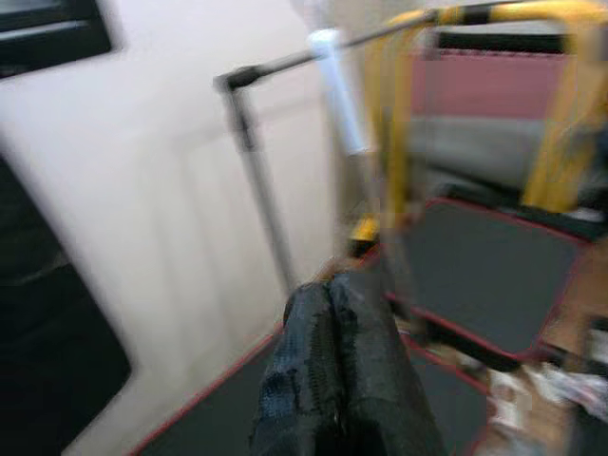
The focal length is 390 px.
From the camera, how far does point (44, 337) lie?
0.464 metres

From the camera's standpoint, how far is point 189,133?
2.170ft

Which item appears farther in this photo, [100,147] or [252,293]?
[252,293]

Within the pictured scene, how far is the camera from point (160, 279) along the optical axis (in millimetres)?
681

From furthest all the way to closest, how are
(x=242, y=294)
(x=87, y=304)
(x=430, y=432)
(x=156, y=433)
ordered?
(x=242, y=294) → (x=87, y=304) → (x=156, y=433) → (x=430, y=432)

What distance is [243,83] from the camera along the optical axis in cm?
52.9

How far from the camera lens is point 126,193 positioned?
591mm

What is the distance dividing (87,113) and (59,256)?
194 mm

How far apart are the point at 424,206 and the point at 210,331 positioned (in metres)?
0.511

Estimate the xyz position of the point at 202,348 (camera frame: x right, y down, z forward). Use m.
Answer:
(-0.227, 0.263, 0.817)

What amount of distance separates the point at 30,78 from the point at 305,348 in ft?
1.785

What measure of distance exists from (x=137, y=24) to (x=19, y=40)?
0.158m

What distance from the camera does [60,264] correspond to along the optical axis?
1.569 ft

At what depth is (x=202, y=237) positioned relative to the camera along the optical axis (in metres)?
0.748

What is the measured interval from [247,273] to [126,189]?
36.5 cm

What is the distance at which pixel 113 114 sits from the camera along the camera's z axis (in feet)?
1.805

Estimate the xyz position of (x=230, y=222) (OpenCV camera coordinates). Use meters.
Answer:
(-0.164, -0.004, 0.801)

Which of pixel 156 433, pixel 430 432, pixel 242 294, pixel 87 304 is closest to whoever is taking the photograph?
pixel 430 432

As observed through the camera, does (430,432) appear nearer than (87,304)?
Yes

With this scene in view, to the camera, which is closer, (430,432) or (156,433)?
(430,432)

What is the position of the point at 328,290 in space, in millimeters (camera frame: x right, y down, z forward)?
(5, 16, 95)

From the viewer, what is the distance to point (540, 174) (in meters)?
1.157

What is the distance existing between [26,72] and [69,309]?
0.950ft
